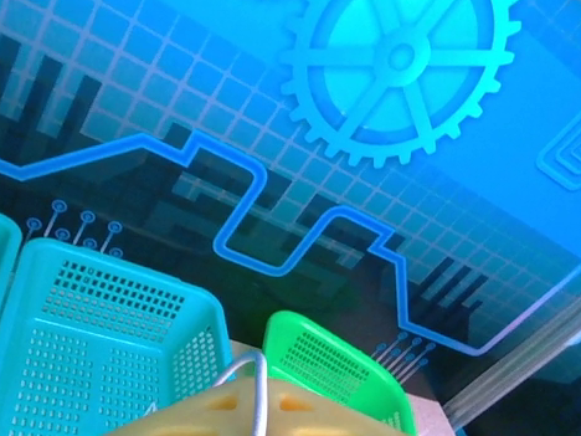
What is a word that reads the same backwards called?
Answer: It is called a palindrome.
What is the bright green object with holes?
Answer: It is a plastic basket.
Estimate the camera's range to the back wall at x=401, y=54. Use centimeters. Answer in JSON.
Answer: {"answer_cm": 57.7}
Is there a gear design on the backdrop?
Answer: Yes, there is.
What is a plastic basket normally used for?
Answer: It is normally used for holding, sorting or carrying things.
